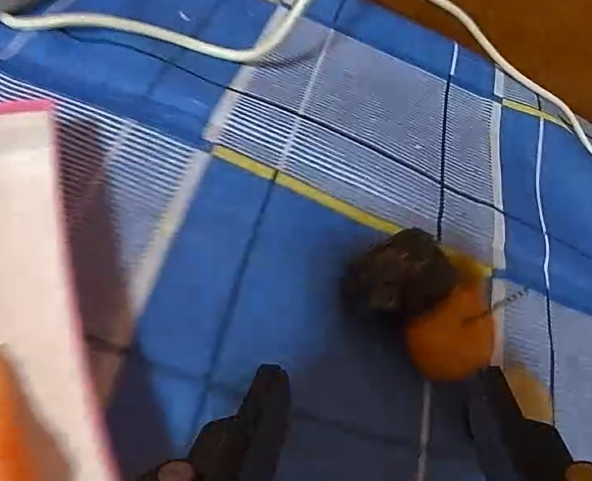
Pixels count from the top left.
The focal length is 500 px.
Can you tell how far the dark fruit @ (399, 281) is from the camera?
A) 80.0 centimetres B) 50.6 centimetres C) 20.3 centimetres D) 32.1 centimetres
C) 20.3 centimetres
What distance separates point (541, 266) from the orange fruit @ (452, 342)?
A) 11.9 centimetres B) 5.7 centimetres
A) 11.9 centimetres
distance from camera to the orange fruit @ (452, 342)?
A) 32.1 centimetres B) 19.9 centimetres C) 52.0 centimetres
B) 19.9 centimetres
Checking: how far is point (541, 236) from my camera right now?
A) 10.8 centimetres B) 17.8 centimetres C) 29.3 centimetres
C) 29.3 centimetres
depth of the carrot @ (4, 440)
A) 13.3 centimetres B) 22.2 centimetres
A) 13.3 centimetres
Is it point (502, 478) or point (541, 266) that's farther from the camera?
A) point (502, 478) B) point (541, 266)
B) point (541, 266)
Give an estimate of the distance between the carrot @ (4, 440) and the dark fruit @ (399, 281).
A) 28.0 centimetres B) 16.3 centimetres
B) 16.3 centimetres
